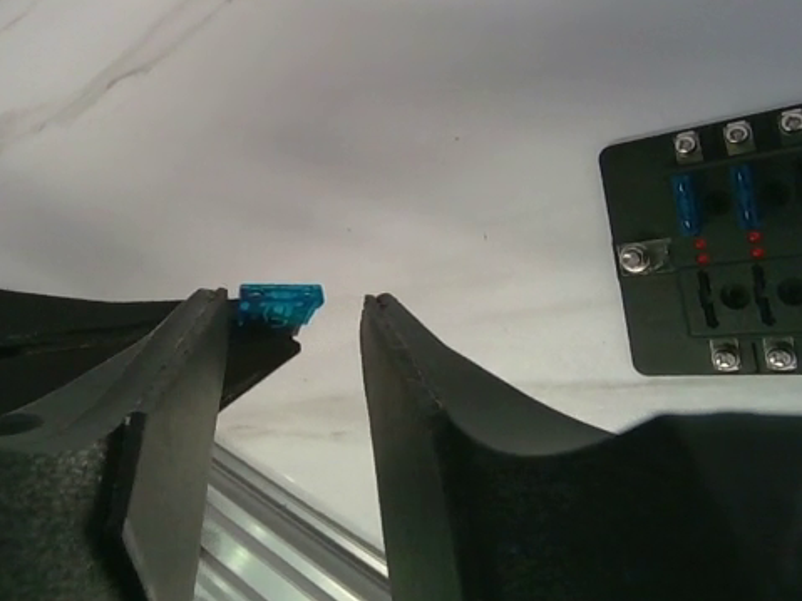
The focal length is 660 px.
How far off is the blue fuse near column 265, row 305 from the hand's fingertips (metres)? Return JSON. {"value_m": 0.004}
